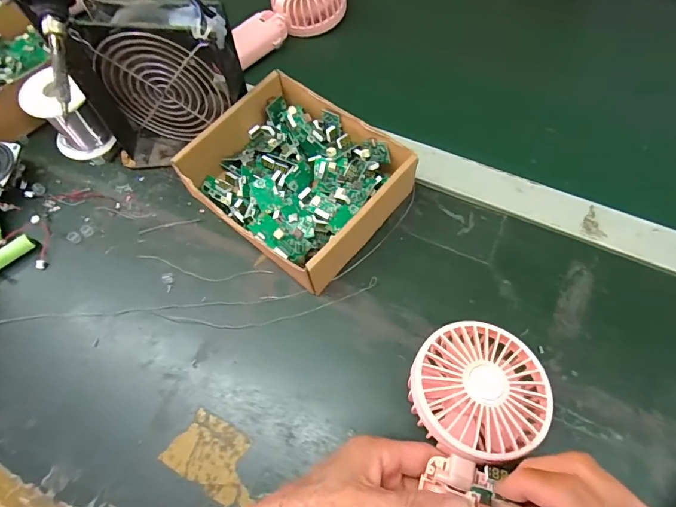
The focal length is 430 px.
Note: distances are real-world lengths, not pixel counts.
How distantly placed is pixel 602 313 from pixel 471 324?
0.402ft

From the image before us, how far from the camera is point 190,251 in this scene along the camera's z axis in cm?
38.5

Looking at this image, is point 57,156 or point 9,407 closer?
point 9,407

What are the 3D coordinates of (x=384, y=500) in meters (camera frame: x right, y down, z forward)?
(0.025, 0.132, 0.228)

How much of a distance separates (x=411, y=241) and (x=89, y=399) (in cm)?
28.9

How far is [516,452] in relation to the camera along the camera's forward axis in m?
0.256

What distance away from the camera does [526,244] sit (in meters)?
0.363

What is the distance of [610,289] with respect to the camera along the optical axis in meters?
0.349

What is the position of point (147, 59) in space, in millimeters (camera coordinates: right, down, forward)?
(-157, -160, 352)

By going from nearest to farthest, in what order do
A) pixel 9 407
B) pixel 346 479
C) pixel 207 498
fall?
pixel 346 479 < pixel 207 498 < pixel 9 407

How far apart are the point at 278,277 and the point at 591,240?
268 millimetres

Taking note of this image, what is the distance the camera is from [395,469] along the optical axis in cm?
26.4

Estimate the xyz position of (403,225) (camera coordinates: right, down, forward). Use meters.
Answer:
(0.059, -0.025, 0.381)

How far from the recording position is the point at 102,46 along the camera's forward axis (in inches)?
13.47

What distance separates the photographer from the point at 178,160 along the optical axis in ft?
1.186

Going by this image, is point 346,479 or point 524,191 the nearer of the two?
point 346,479

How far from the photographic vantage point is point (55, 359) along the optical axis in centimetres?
34.8

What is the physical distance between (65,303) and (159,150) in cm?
16.9

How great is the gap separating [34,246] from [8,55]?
0.794ft

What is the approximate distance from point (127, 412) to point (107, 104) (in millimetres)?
268

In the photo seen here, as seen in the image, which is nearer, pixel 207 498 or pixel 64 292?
pixel 207 498

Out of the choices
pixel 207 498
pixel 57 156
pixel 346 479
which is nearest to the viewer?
pixel 346 479

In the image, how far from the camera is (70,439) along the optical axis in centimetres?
32.0
